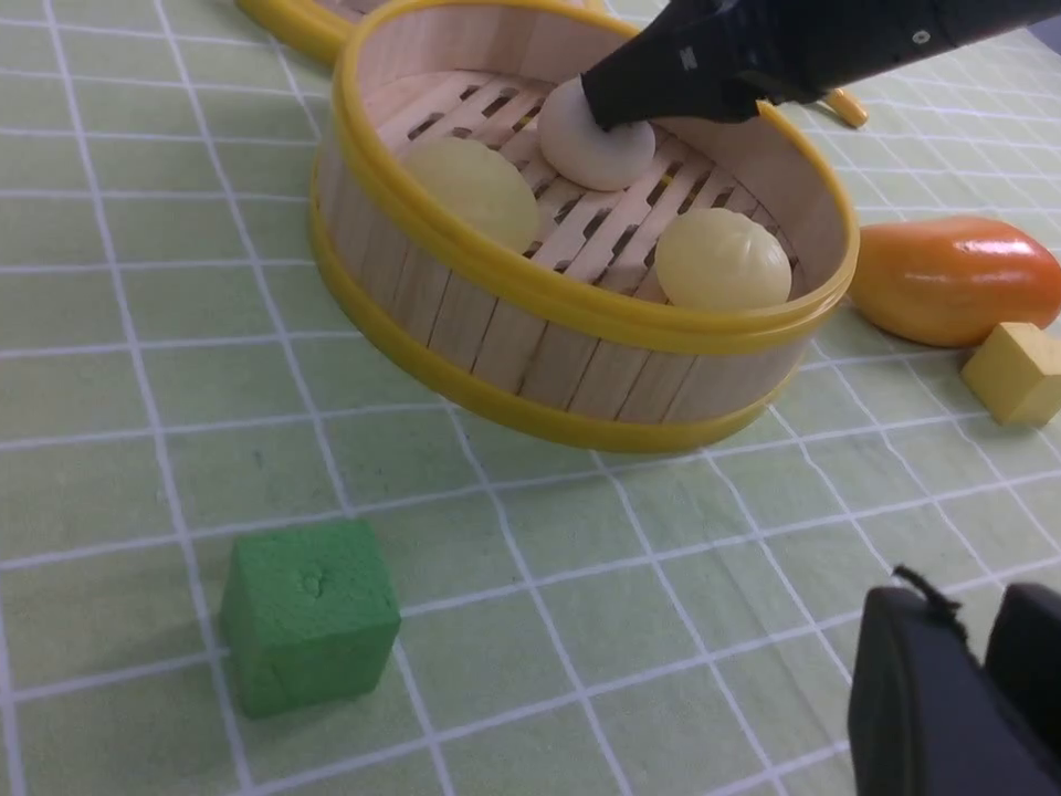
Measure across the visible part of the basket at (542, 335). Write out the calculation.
Actual size ≈ 19.9 cm
Opposite edges: (332, 92), (799, 362)
Apparent size = √((799 - 332)² + (362 - 92)²) = 539 px
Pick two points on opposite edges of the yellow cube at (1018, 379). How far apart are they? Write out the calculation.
Actual size ≈ 4.3 cm
Opposite edges: (990, 413), (1053, 339)
Apparent size = √((1053 - 990)² + (413 - 339)²) = 97 px
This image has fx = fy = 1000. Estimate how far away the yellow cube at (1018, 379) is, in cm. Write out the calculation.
Distance = focal length × actual size / apparent size = 1000 × 4.3 / 97 = 44.3 cm
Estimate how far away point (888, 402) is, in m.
0.452
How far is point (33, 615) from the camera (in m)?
0.255
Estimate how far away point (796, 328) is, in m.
0.362
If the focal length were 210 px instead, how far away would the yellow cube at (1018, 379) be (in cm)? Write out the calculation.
Distance = focal length × actual size / apparent size = 210 × 4.3 / 97 = 9.3 cm
